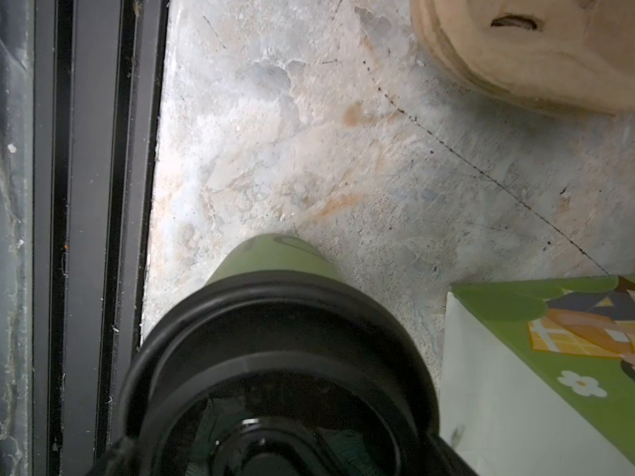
> What's the distance from my viewpoint to the surface at (46, 187)?
approximately 6.8 inches
> Can you tell how far the surface at (23, 285) is from the camera?
approximately 7.1 inches
> Does the gap between the lens and the surface at (104, 194) exceed 10 inches? Yes or no?
no
> please estimate depth for the surface at (401, 68)
approximately 7.3 inches
> what depth is the surface at (92, 287) at
approximately 7.4 inches
> Guess how far the surface at (217, 45) is from the lens.
approximately 6.7 inches
